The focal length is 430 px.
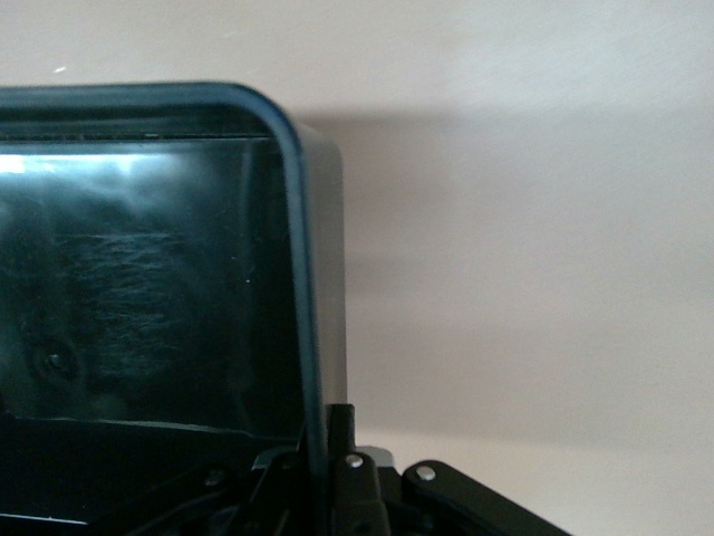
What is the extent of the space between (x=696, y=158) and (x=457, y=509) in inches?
11.47

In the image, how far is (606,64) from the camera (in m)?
0.264

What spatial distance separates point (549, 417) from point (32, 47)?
1.632ft

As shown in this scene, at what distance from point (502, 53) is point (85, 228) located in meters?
0.258

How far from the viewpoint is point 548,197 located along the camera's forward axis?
297 mm

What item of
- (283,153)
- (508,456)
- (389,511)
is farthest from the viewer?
(508,456)

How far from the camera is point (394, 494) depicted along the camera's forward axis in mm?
109

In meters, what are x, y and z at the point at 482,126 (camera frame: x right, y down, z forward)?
(0.082, -0.096, 0.288)

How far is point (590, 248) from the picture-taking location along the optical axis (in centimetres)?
30.5

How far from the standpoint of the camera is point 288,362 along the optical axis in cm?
21.9

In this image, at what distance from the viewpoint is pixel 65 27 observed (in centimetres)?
31.1

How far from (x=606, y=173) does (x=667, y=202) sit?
46 millimetres

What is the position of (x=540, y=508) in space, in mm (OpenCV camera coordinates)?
(167, 220, 394)

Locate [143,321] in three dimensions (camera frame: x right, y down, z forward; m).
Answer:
(-0.108, 0.026, 0.215)

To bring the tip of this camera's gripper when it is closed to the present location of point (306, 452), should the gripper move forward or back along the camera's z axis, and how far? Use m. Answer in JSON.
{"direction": "back", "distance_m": 0.042}

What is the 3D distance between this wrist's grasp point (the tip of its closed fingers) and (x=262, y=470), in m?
0.048

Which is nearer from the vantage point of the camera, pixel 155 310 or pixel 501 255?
pixel 155 310

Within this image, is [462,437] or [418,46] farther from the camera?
[462,437]

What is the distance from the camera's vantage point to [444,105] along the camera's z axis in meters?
0.288

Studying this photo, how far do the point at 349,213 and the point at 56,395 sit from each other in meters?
0.214

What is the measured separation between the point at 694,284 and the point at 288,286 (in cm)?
28.9

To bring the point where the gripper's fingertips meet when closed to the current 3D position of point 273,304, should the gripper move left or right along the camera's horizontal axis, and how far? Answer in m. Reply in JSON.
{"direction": "left", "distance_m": 0.030}

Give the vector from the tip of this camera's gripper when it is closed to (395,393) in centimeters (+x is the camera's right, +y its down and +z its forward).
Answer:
(4.2, 4.8, 21.2)

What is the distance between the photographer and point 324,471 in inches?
4.47

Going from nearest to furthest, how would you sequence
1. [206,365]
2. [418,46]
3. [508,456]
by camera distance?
[206,365] < [418,46] < [508,456]

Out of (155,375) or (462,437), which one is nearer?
(155,375)

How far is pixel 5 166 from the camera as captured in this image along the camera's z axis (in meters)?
0.194
